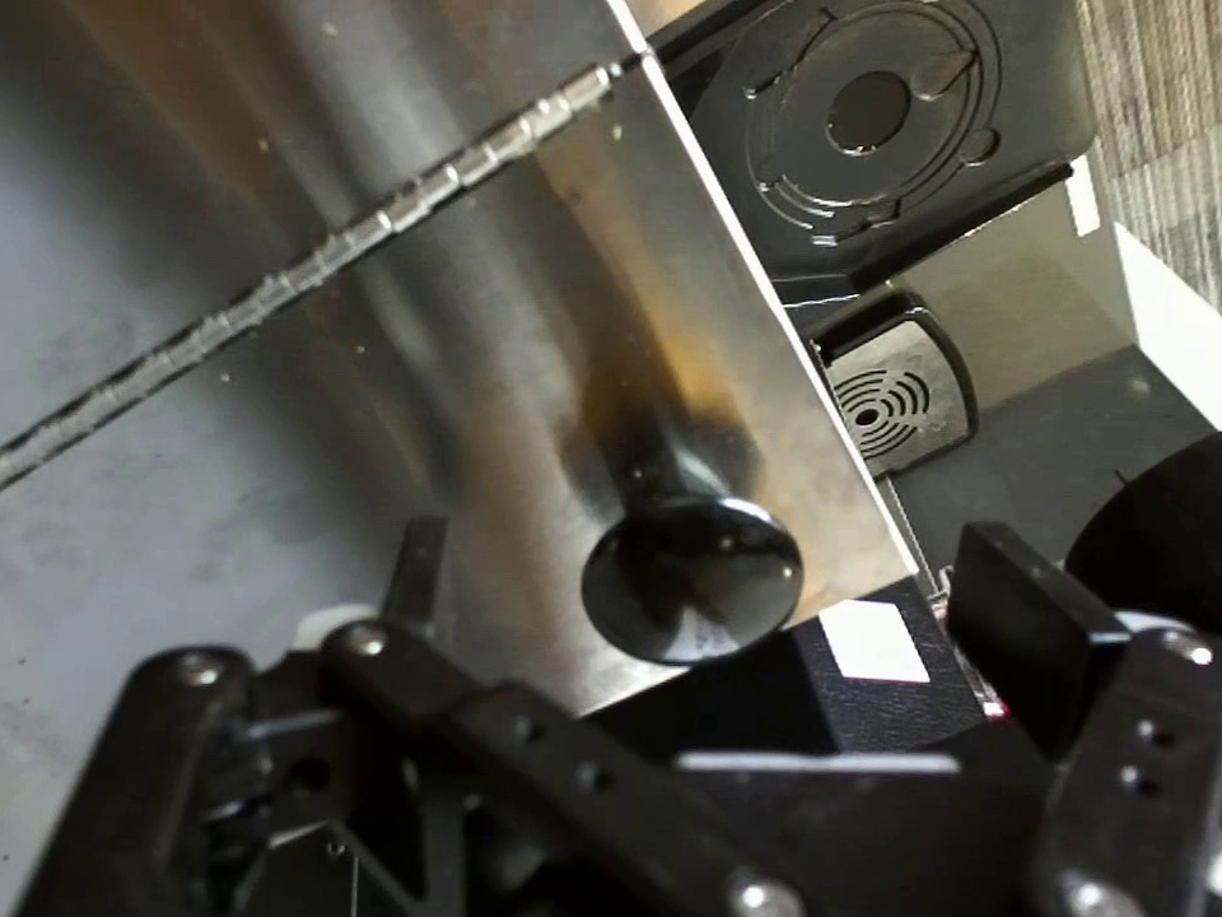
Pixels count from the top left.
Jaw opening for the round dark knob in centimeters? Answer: 3.7 centimetres
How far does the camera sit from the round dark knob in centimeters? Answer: 15.9 centimetres
